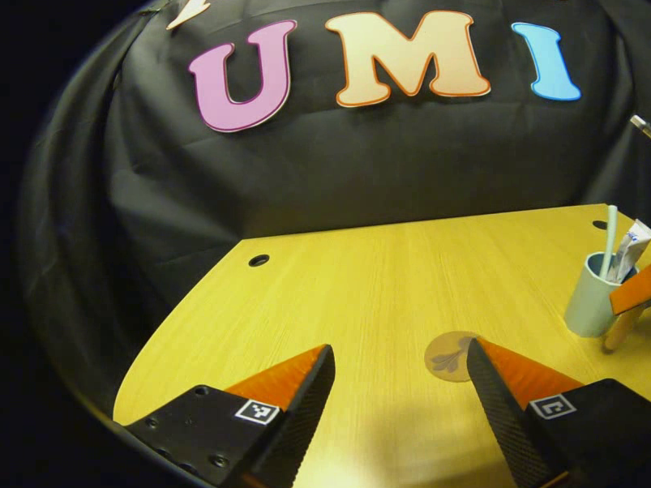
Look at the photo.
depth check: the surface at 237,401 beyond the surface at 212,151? no
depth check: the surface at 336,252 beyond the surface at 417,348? yes
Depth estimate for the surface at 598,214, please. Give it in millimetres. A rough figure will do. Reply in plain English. 378 millimetres or so.
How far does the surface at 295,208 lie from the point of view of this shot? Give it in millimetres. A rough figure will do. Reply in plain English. Close to 622 millimetres.
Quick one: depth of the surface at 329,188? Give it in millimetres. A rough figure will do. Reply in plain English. Roughly 580 millimetres.
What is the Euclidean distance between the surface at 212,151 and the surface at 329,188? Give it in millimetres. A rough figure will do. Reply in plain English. The distance is about 323 millimetres.
